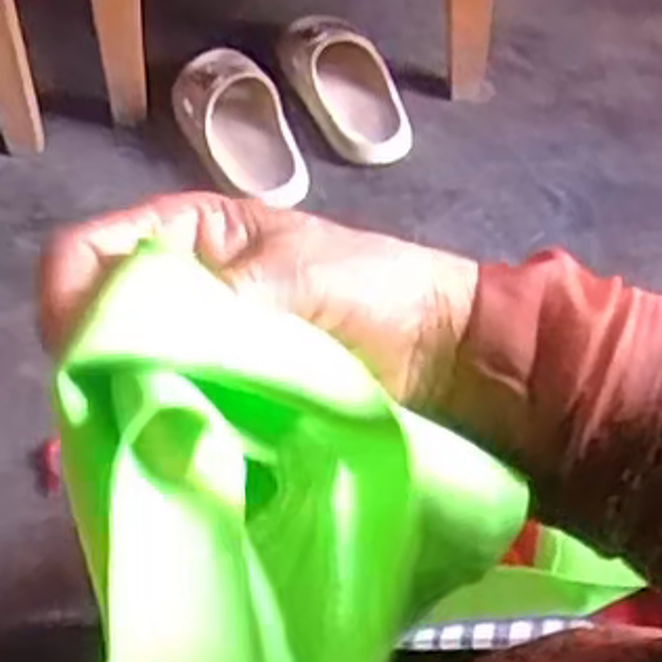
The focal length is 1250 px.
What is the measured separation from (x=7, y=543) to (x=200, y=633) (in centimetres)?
71.2

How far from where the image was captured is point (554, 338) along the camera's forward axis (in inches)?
14.82

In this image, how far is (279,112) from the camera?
122.7cm

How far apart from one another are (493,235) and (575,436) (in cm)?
84.3

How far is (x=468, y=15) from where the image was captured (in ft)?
3.98

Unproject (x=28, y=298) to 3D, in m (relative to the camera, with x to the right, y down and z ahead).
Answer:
(-0.263, -0.029, 1.126)

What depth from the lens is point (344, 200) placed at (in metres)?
1.20

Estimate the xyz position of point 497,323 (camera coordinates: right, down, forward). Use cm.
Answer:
(5.0, -0.2, 37.5)

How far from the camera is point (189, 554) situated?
11.77 inches

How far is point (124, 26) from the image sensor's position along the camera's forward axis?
42.37 inches

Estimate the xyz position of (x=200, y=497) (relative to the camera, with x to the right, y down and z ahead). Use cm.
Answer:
(-3.1, 4.0, 30.9)

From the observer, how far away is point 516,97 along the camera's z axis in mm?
1291

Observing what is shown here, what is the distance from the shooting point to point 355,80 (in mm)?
1227

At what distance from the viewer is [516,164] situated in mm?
1233
